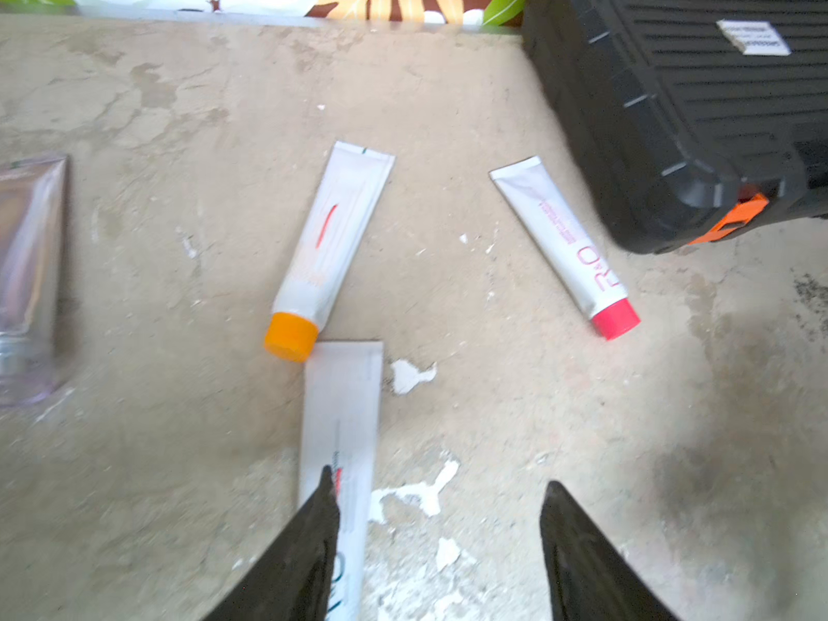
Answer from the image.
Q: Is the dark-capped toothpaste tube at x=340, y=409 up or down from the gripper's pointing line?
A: Down.
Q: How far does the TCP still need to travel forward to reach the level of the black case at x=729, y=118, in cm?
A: 23.4cm.
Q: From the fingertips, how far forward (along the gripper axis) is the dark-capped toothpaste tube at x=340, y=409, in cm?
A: 9.7cm.
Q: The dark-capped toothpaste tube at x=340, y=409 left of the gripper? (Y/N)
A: Y.
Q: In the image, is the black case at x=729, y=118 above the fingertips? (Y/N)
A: Y.
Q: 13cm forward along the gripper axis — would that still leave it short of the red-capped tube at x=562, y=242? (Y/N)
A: Y.
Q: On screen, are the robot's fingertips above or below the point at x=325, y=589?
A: Above.
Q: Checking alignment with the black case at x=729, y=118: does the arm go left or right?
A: Right.
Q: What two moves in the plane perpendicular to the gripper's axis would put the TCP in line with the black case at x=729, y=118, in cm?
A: Right by 21.8cm / up by 8.8cm.
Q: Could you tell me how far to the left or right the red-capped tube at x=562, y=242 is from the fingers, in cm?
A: Right by 9.1cm.
